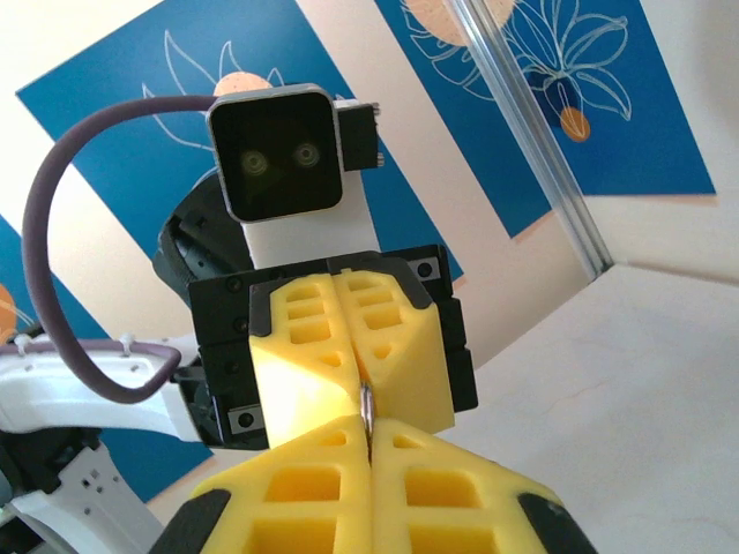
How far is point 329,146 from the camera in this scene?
0.158 m

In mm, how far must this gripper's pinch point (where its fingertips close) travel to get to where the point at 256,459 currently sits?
29

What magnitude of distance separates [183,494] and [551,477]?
0.600 meters

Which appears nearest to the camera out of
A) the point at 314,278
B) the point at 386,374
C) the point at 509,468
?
the point at 386,374

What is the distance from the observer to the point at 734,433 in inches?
17.19

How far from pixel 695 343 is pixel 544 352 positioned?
20.5 centimetres

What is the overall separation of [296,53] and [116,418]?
1.950 ft

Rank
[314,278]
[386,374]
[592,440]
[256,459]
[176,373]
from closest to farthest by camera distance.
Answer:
[256,459], [386,374], [314,278], [176,373], [592,440]

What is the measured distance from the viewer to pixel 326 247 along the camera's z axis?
0.176 metres

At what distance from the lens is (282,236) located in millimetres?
172

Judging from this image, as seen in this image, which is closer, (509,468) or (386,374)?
(386,374)

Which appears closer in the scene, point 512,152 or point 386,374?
point 386,374

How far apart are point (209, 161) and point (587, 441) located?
645 millimetres

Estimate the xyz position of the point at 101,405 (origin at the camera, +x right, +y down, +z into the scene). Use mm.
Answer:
(-182, 88, 308)

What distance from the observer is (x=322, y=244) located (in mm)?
175

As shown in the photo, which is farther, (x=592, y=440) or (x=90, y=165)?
(x=90, y=165)

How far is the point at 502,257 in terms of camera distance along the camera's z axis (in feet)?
2.712

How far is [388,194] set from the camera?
763 millimetres

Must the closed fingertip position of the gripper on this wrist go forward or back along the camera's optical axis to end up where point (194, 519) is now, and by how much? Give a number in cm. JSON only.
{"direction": "back", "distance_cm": 3.7}

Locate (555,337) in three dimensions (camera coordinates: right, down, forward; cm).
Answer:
(30.3, 9.7, 72.6)

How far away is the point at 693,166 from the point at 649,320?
21.2cm

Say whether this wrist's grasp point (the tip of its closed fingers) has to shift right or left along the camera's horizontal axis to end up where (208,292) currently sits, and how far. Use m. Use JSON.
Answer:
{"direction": "left", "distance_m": 0.057}

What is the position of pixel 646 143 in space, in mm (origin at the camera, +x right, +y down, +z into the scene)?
(378, -181, 610)

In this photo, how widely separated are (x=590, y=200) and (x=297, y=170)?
765 millimetres

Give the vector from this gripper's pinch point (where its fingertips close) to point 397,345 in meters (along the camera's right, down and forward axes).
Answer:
(0.006, -0.018, 0.012)

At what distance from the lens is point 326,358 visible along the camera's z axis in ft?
0.345

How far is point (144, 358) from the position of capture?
0.984 ft
